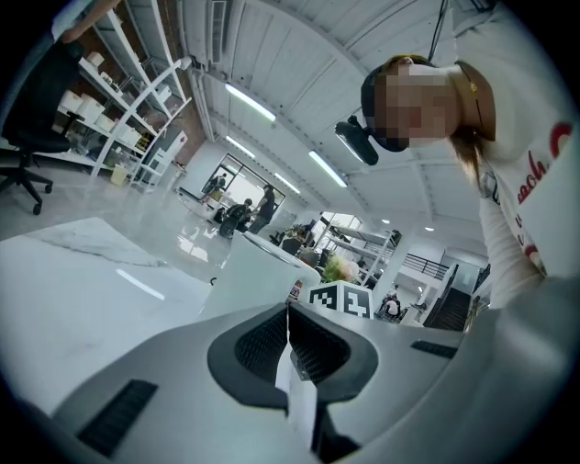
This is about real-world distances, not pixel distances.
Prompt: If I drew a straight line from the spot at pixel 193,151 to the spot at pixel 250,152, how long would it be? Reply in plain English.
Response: Measured in 3D, the distance from the spot at pixel 193,151 to the spot at pixel 250,152 is 95.8 in.

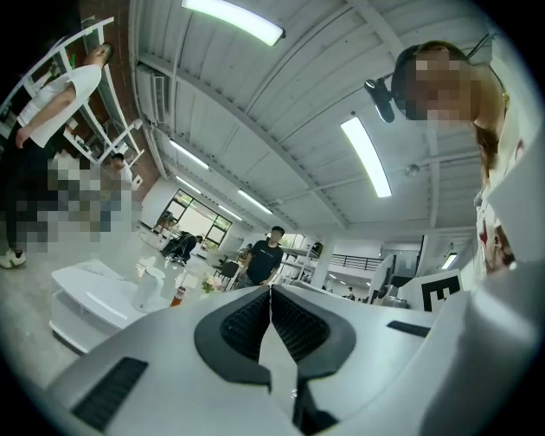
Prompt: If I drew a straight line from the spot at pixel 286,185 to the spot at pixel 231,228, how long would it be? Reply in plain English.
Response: Measured in 3D, the distance from the spot at pixel 286,185 to the spot at pixel 231,228 is 140.4 in.

